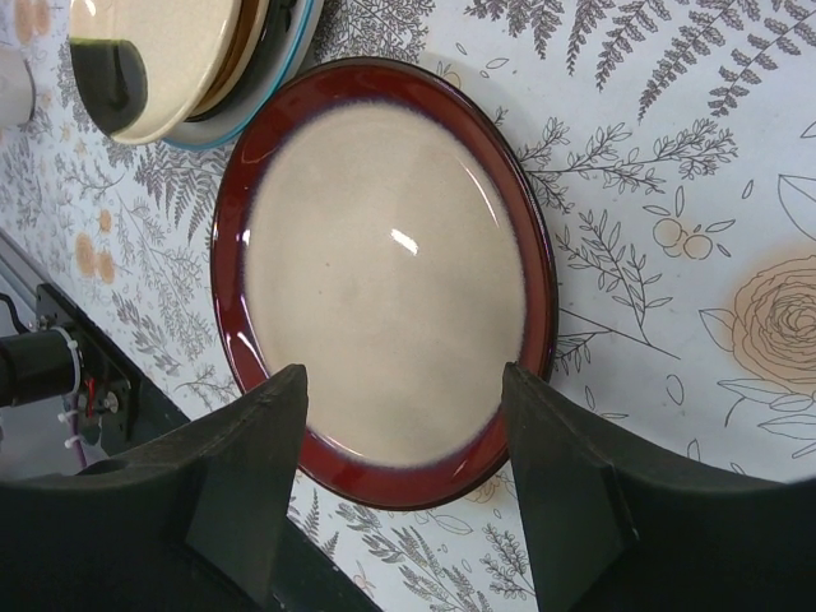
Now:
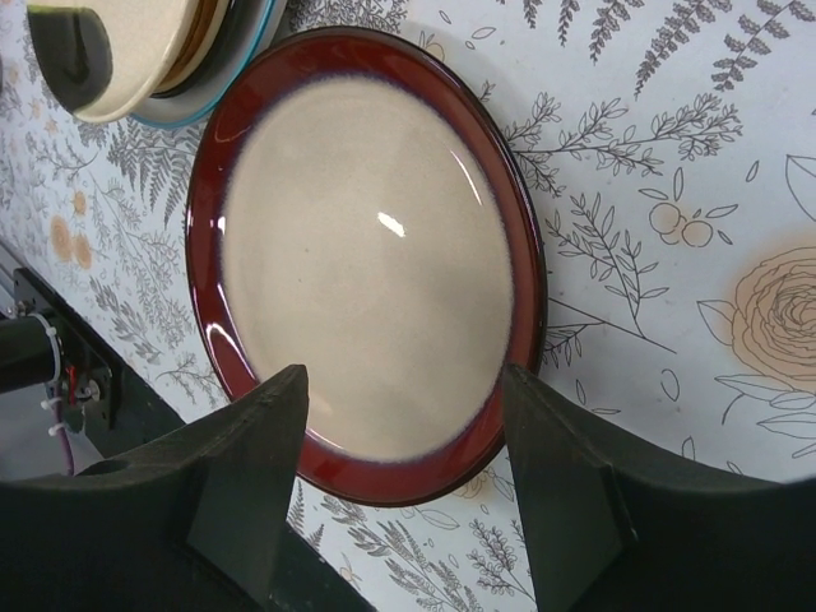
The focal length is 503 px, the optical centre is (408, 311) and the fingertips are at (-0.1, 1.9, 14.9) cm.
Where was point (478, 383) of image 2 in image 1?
[491, 391]
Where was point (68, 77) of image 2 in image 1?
[108, 103]
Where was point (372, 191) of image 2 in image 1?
[392, 209]
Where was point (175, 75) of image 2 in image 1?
[206, 101]
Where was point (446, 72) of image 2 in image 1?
[463, 98]
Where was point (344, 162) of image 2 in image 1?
[365, 181]
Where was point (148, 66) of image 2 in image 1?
[183, 93]
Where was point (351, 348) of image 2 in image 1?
[368, 358]
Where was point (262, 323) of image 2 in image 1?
[282, 333]
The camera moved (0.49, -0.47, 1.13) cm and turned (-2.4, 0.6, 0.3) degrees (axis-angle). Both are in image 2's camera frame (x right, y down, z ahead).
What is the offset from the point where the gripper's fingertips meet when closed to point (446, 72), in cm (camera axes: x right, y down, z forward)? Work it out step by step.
Match in image 1: (463, 98)
Lens distortion: small
Without the rotation = (463, 98) rotated by (2.4, -0.6, -0.3) degrees = (457, 73)
Shift in x = 457 - 446 = 11 px
Pixels from centre = 457 - 408 = 49 px
Depth = (focal length * move right - pixels from centre * move ahead) / shift = (503 * 0.49 - 49 * 1.13) / 11 = (246.47 - 55.37) / 11 = 191.1 / 11 = 17.4 cm
Right of the camera = (x - centre x) * depth / focal length = (446 - 408) * 17.4 / 503 = 1.3 cm
Down from the camera = (y - centre y) * depth / focal length = (72 - 311) * 17.4 / 503 = -8.3 cm
Offset = (right, down, depth) - fingertips = (1.3, -8.3, 17.4) - (-0.1, 1.9, 14.9) = (1.4, -10.2, 2.5) cm
Between the fingers? no
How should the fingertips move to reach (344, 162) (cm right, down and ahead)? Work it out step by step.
Match in image 1: (365, 181)
Lens distortion: small
Without the rotation = (365, 181) rotated by (2.4, -0.6, -0.3) degrees = (358, 158)
Shift in x = 358 - 344 = 14 px
Pixels from centre = 358 - 408 = -50 px
Depth = (focal length * move right - pixels from centre * move ahead) / shift = (503 * 0.49 - (-50) * 1.13) / 14 = (246.47 - (-56.5)) / 14 = 302.97 / 14 = 21.6 cm
Right of the camera = (x - centre x) * depth / focal length = (344 - 408) * 21.6 / 503 = -2.7 cm
Down from the camera = (y - centre y) * depth / focal length = (162 - 311) * 21.6 / 503 = -6.4 cm
Offset = (right, down, depth) - fingertips = (-2.7, -6.4, 21.6) - (-0.1, 1.9, 14.9) = (-2.6, -8.3, 6.7) cm
Between the fingers? no
